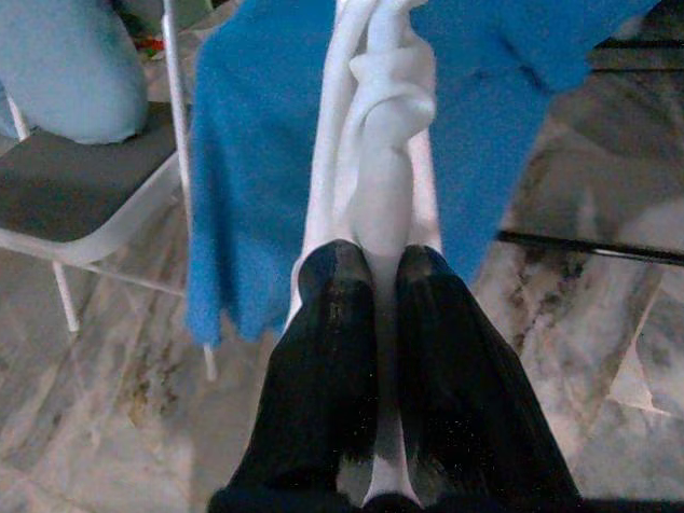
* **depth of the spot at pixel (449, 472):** 6 centimetres
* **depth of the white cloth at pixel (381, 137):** 10 centimetres
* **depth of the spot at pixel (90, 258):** 60 centimetres
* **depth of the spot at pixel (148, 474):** 79 centimetres
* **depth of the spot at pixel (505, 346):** 7 centimetres
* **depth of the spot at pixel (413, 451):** 7 centimetres
